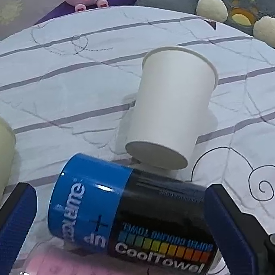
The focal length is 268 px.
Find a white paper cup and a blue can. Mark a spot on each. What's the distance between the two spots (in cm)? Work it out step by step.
White paper cup: at (171, 108), depth ≈ 19.8 cm
Blue can: at (132, 212), depth ≈ 14.7 cm
Gap in the image plane ≈ 6.9 cm
Depth gap = 19.8 - 14.7 = 5.1 cm
Total distance = √(gap in the image plane² + depth gap²) = √(6.9² + 5.1²) = 8.6 cm
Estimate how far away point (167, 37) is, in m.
0.329
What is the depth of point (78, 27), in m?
0.352
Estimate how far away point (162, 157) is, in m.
0.203
